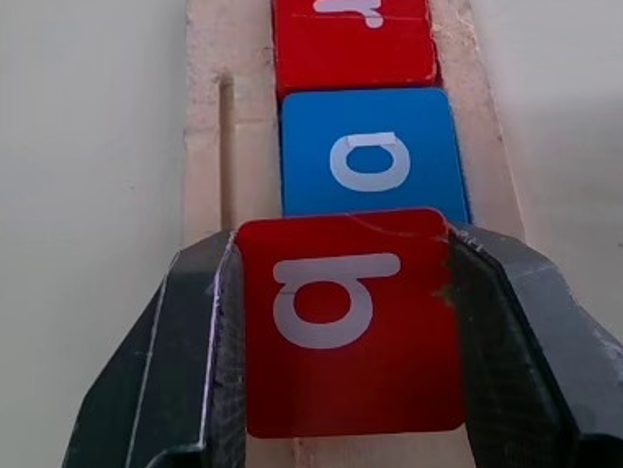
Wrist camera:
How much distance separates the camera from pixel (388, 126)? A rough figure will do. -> In this image, the depth of pixel (388, 126) is roughly 12 cm.
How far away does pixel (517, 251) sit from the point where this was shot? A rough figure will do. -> From the lens, pixel (517, 251) is about 8 cm away.
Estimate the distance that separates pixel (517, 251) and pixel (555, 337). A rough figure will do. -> Straight-line distance, pixel (517, 251) to pixel (555, 337): 2 cm.
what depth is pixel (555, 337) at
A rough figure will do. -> Relative to the camera, pixel (555, 337) sits at a depth of 7 cm.
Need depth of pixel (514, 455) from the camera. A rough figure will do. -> The camera is separated from pixel (514, 455) by 7 cm.
